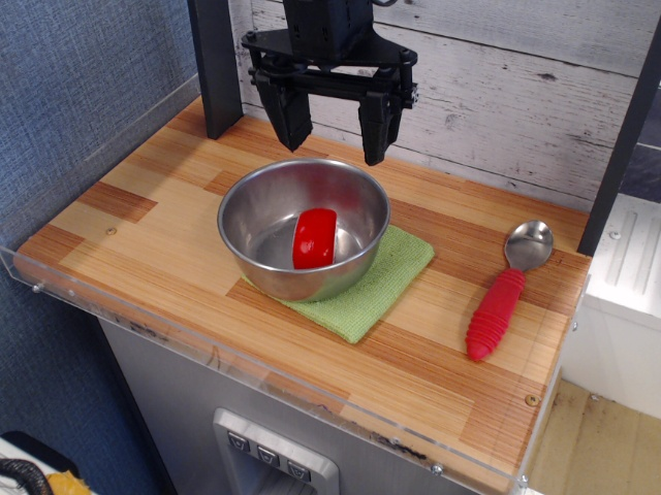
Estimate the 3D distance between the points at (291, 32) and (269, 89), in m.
0.041
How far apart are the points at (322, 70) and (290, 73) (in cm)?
1.8
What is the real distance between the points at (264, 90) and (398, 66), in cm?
8.2
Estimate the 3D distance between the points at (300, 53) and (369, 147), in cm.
6.4
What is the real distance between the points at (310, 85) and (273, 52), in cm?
2.7
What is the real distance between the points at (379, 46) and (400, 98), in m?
0.028
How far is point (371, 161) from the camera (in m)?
0.360
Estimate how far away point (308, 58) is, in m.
0.328
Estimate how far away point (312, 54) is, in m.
0.326
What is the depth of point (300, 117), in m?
0.382
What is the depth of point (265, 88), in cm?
35.4
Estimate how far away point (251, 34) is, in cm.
35.4
